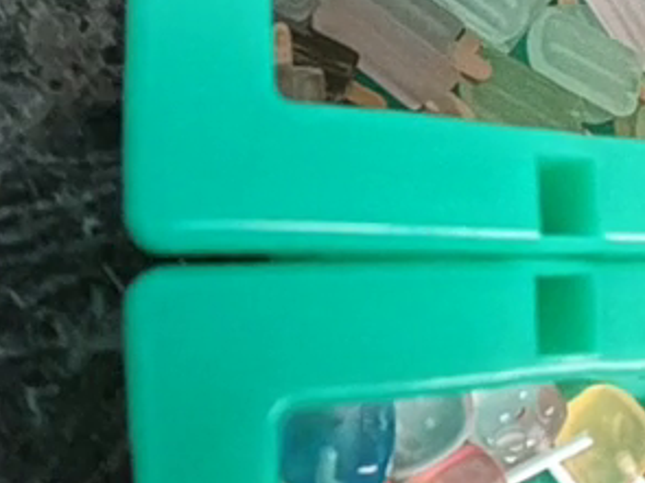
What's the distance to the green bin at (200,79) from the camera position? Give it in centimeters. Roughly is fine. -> Around 5 cm.
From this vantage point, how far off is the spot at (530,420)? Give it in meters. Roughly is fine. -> Around 0.14 m.
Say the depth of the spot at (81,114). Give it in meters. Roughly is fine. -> Around 0.13 m.
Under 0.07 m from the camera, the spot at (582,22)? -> No.
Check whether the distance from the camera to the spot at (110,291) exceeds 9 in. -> No.
